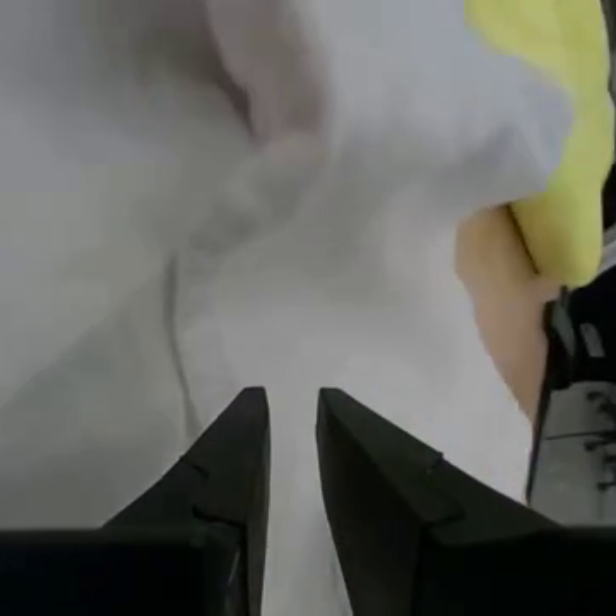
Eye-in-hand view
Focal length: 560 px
The yellow cloth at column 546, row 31, relative to the gripper: left side or right side? Answer in a sentence.
To bring the tool in line with the yellow cloth, nudge it right.
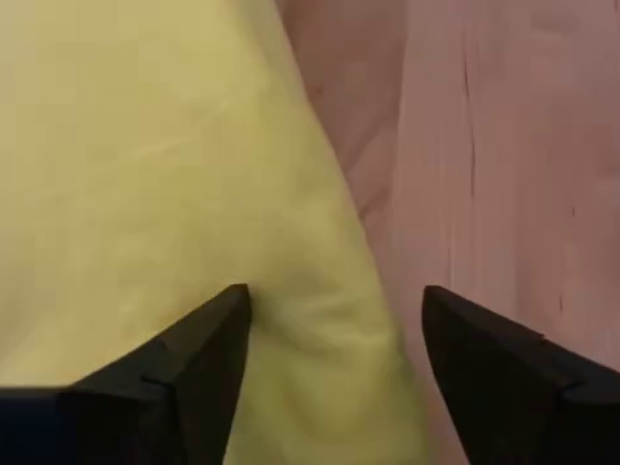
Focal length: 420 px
The yellow cloth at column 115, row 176, relative to the gripper: left side or right side? Answer in a sentence.
To bring the tool in line with the yellow cloth, nudge it left.
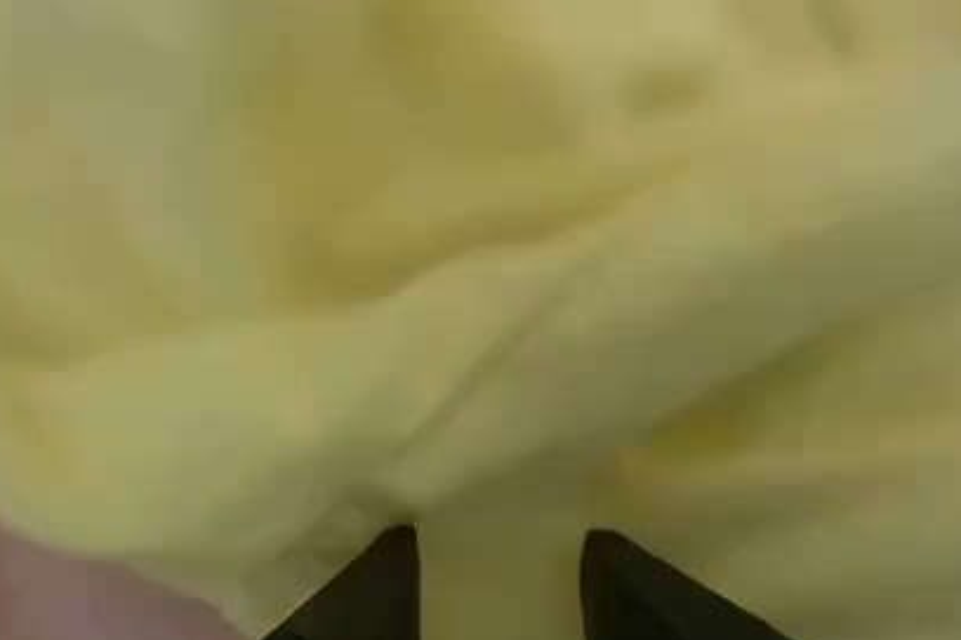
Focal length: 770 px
The yellow cloth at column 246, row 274, relative to the gripper: left side or right side? Answer in a sentence.
To bring the tool in line with the yellow cloth, nudge it left.
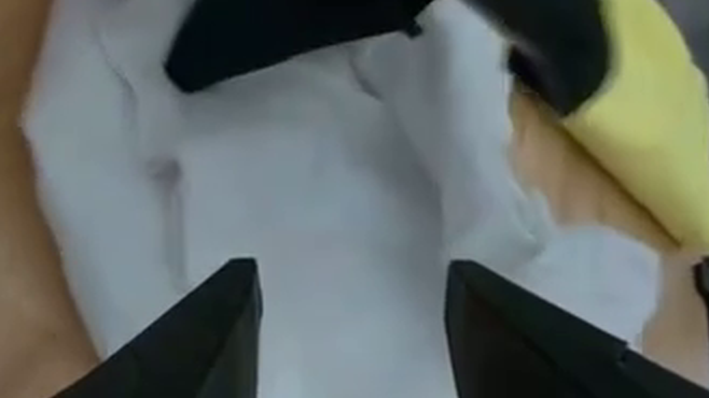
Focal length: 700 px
The yellow cloth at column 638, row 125, relative to the gripper: left side or right side? Answer in a sentence.
To bring the tool in line with the yellow cloth, nudge it right.
